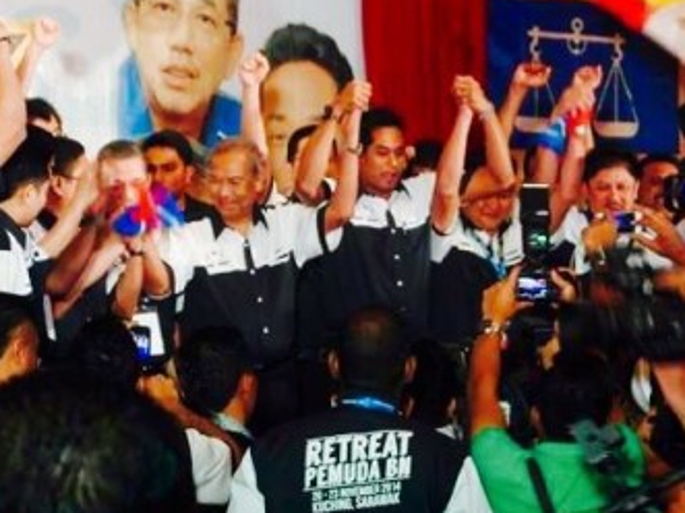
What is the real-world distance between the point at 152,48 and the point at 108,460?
694 cm

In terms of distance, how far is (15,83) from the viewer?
6039 mm

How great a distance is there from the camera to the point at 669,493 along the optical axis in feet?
9.91

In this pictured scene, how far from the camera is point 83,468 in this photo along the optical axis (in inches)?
62.5

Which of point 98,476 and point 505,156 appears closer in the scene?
point 98,476

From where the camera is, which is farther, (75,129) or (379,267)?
(75,129)

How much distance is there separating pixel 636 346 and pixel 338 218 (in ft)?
11.8

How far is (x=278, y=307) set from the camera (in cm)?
664

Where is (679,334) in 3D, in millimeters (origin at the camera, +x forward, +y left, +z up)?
(3296, -592, -136)

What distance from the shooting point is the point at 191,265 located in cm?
659

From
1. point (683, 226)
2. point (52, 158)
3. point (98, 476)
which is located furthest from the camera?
point (683, 226)

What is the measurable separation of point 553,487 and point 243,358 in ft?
4.37

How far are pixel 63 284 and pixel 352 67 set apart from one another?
10.4ft

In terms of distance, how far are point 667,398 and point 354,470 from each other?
72 cm

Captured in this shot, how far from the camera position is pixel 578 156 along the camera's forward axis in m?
7.89

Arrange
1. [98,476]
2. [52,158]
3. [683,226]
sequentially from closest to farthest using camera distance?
1. [98,476]
2. [52,158]
3. [683,226]

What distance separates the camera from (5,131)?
5.88 metres

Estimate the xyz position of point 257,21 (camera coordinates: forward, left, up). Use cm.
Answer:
(870, 40, 109)

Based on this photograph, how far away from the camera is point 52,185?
638cm

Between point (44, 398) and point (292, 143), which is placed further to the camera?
point (292, 143)

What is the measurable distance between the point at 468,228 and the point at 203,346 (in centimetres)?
270

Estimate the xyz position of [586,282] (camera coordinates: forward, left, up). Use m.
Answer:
(3.75, -0.49, -0.05)

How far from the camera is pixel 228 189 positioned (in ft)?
21.6
